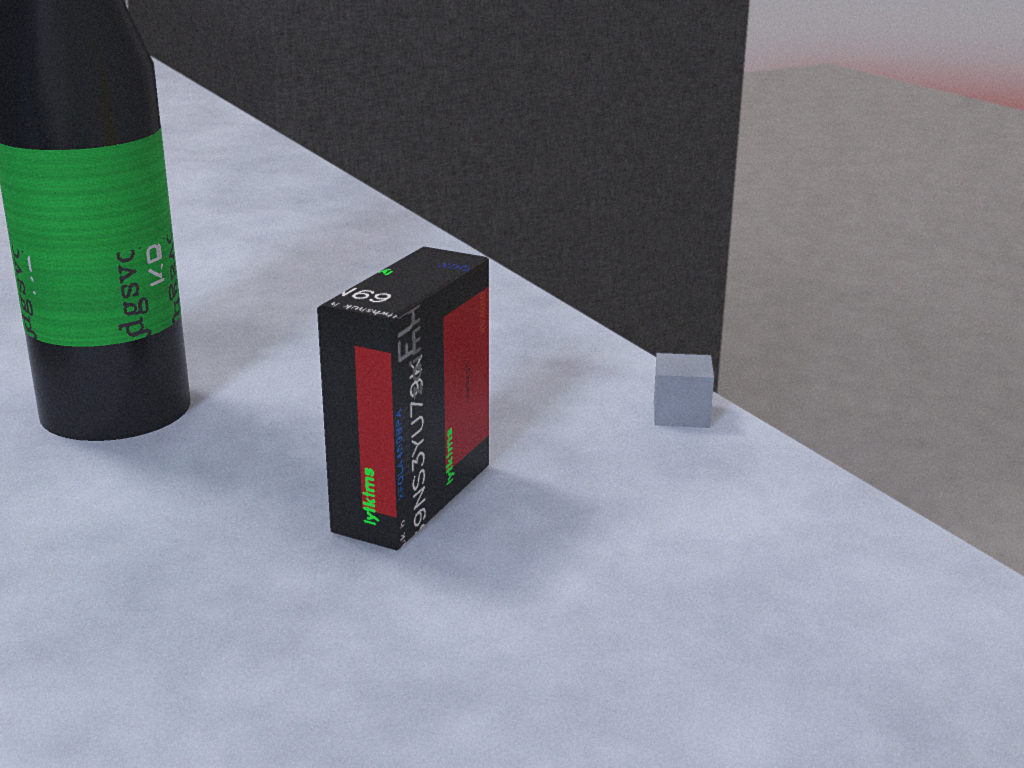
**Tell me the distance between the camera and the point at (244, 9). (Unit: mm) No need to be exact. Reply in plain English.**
From where the picture was taken, the point at (244, 9) is about 1294 mm away.

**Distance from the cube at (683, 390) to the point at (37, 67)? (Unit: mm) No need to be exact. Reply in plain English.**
The point at (37, 67) and the cube at (683, 390) are 265 mm apart.

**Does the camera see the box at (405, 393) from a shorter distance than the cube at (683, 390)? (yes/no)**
Yes.

